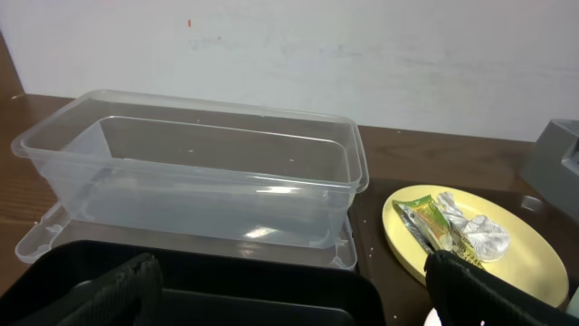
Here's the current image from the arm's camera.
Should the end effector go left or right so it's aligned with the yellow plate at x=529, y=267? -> In this image, the yellow plate at x=529, y=267 sits on the gripper's right.
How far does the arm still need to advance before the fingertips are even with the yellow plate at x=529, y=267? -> The forward distance from the fingertips along the approach axis to the yellow plate at x=529, y=267 is 164 millimetres.
